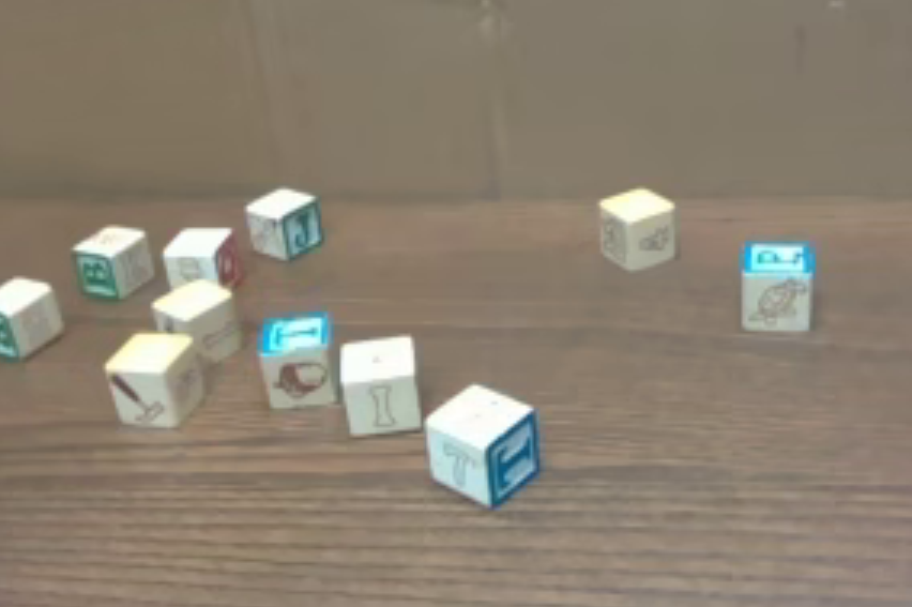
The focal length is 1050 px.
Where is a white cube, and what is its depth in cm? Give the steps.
Position in the image: (377, 364)
Endpoints: (375, 343), (385, 432)
Size in the image = sqrt((385 - 375)^2 + (432 - 343)^2) = 90 px
Actual size: about 3.8 cm
Depth = focal length * actual size / size in the image = 1050 * 3.8 / 90 = 44.3 cm
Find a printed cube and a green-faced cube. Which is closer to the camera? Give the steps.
Printed cube: pixel (483, 422), depth: about 39.0 cm
Green-faced cube: pixel (20, 322), depth: about 53.6 cm
Comparison: 39.0 < 53.6
Closer: printed cube
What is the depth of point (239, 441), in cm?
45.1
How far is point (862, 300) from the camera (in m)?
0.489
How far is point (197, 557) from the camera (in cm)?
38.5
